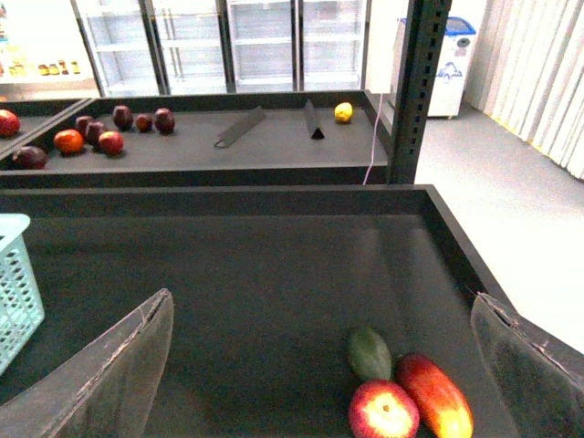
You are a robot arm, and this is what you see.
- What distance separates the green fruit at column 370, row 358 from the apple at column 381, row 411? Use a full sentence.
- The direct distance between the green fruit at column 370, row 358 and the apple at column 381, row 411 works out to 8.6 centimeters.
- open gripper how much for the red fruit at column 110, row 140? Use a full sentence.
- The red fruit at column 110, row 140 is approximately 8.0 centimeters in width.
- Which of the red fruit at column 110, row 140 and the apple at column 381, row 411 is at the front, depth-wise? Use a full sentence.
- In this photo, of the red fruit at column 110, row 140 and the apple at column 381, row 411, the one closer to the camera is the apple.
- Between the green fruit at column 370, row 358 and the yellow fruit at column 343, row 111, which is further from where the shot was taken? Use a full sentence.
- Of the yellow fruit at column 343, row 111 and the green fruit at column 370, row 358, the one sitting further away is the yellow fruit.
